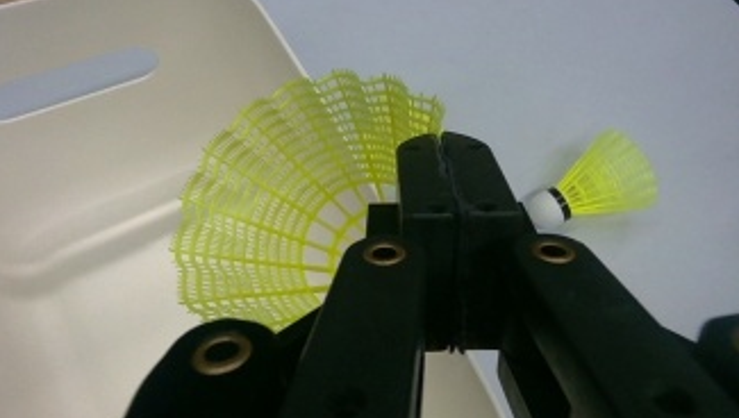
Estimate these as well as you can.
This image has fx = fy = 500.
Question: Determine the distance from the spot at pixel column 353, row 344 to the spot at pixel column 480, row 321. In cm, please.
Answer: Around 3.5 cm

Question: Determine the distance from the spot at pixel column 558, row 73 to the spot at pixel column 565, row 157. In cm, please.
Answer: Around 8.3 cm

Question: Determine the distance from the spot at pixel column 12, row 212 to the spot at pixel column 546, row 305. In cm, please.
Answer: Around 31.8 cm

